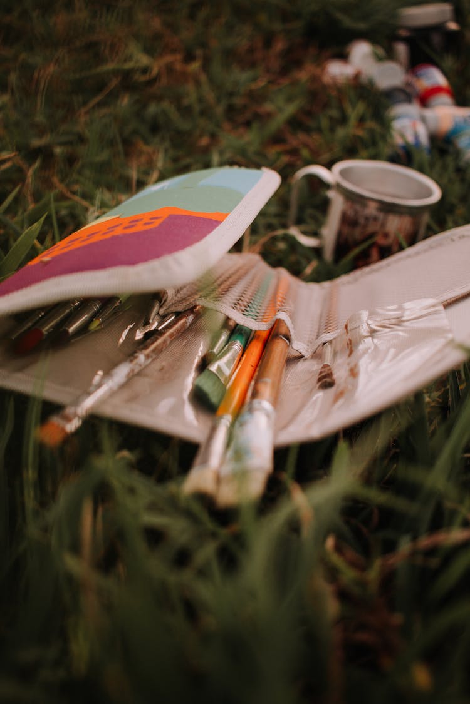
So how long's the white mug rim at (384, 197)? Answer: Roughly 8.3 cm
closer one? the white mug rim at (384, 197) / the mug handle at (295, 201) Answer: The white mug rim
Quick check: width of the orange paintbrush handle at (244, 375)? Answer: Roughly 0.9 cm
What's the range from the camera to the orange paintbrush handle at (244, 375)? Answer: Roughly 31.9 cm
